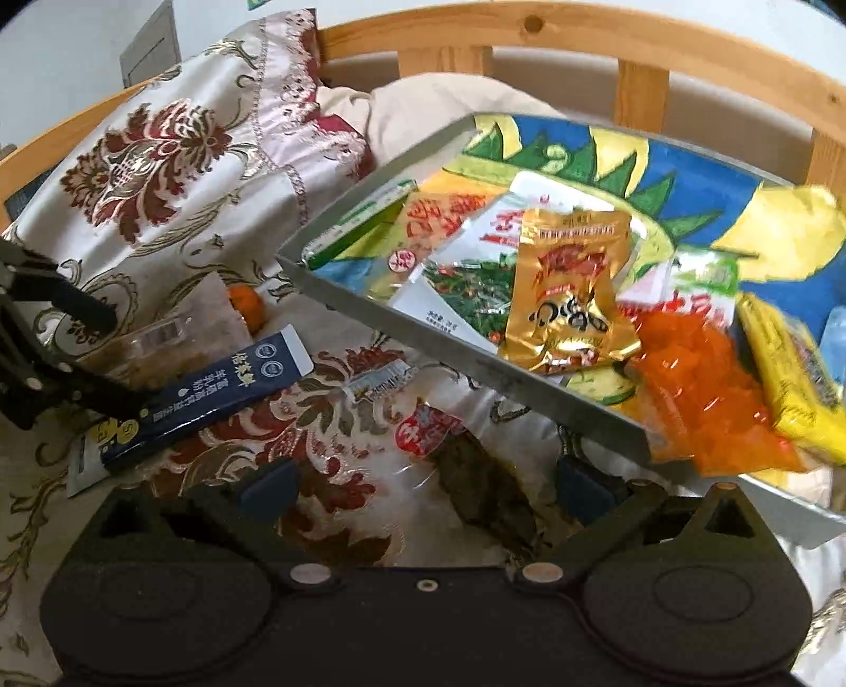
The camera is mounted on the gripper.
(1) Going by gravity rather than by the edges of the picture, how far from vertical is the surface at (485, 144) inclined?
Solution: Approx. 57°.
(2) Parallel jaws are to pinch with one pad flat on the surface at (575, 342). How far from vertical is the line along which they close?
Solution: Approx. 27°.
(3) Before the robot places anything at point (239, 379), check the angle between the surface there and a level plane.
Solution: Approx. 8°.
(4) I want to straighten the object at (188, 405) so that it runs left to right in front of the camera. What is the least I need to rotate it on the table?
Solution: Approx. 33°.
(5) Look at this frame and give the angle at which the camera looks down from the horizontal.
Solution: Approx. 41°.
